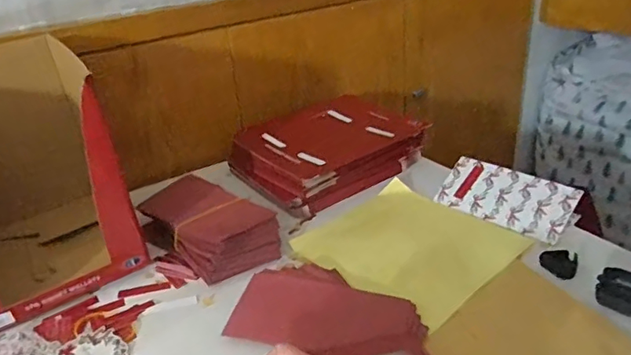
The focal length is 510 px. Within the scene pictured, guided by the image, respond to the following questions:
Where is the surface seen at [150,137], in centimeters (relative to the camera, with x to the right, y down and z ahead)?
(-26.7, -6.4, 82.2)

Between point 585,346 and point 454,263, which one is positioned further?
point 454,263

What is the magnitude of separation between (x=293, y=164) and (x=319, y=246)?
0.137 meters

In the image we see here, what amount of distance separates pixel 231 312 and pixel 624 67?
1.245 meters

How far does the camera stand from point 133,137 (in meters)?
0.802

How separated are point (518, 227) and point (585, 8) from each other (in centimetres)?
97.6

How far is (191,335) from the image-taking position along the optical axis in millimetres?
522

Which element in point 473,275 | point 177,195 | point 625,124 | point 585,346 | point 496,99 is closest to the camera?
point 585,346

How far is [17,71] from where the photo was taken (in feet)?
2.179

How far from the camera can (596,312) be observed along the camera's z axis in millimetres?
509

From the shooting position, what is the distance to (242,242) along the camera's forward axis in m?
0.605

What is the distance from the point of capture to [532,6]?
1339 mm

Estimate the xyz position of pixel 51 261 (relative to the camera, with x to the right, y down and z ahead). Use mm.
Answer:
(-335, 107, 646)

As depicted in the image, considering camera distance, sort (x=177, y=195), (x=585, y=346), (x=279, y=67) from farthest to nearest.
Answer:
1. (x=279, y=67)
2. (x=177, y=195)
3. (x=585, y=346)

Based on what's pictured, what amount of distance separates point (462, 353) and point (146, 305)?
1.130 feet

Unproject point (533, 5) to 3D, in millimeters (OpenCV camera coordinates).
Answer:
(573, -453, 1341)

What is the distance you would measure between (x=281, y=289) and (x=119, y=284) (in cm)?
20.3

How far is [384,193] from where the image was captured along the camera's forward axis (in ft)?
2.454

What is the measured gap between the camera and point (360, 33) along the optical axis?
1094mm

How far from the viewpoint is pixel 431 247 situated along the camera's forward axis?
657 millimetres

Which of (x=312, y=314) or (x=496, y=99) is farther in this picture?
(x=496, y=99)

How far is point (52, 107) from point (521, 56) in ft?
3.863

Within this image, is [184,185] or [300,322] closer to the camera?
[300,322]
